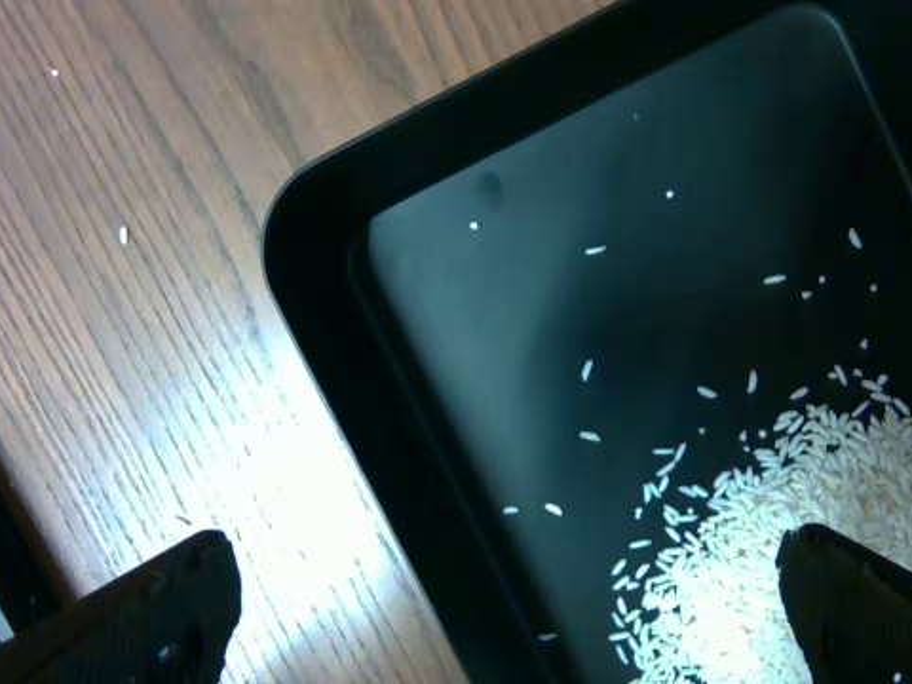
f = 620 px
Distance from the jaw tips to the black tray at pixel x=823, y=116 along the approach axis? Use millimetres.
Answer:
approximately 121 mm
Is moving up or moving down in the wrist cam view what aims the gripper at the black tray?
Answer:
up
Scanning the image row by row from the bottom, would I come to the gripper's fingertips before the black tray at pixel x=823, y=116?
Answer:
yes
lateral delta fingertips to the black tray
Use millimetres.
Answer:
95 mm right
